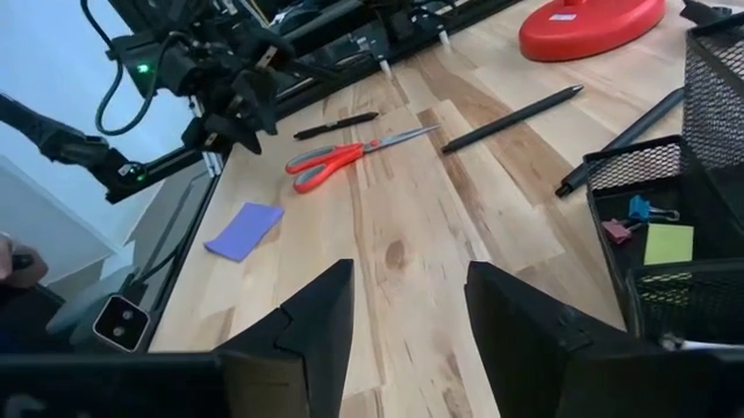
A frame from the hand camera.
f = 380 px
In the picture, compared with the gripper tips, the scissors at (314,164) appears higher.
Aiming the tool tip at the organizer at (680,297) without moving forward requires 11.4 cm right and 3.3 cm down.
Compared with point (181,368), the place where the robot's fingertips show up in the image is higher.
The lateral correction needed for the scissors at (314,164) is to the left.
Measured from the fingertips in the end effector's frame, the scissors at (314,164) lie 9.0 cm left, 5.4 cm down and 35.6 cm forward.
